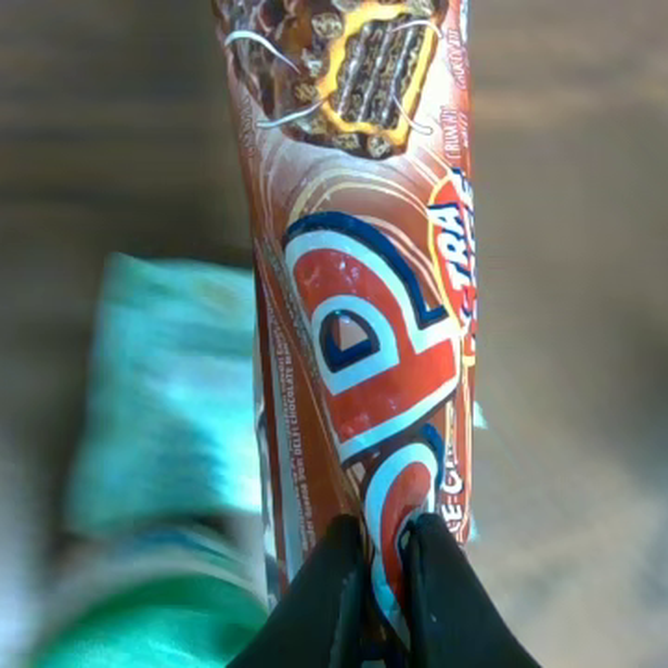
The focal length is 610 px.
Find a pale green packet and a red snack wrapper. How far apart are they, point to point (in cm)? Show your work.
Pale green packet: pixel (167, 464), depth ~ 18.5 cm
Red snack wrapper: pixel (347, 73), depth ~ 8.8 cm
Difference across the image ~ 9.8 cm
Depth difference = 18.5 - 8.8 = 9.7 cm
Distance = sqrt(difference across the image**2 + depth difference**2) = sqrt(9.8**2 + 9.7**2) = 13.8 cm
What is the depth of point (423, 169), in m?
0.087
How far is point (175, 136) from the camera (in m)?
0.200
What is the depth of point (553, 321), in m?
0.255
